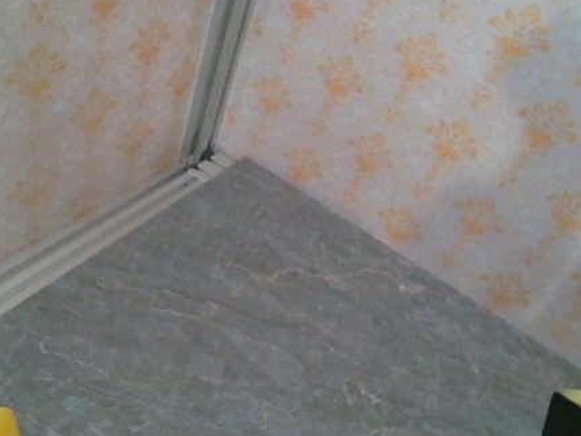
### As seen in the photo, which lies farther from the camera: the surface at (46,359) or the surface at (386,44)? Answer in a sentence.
Of the surface at (46,359) and the surface at (386,44), the one sitting further away is the surface at (386,44).

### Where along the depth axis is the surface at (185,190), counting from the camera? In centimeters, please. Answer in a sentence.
Along the camera's viewing axis, the surface at (185,190) is 63.9 cm out.

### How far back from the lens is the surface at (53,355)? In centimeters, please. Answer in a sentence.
The scene depth at the surface at (53,355) is 42.5 cm.

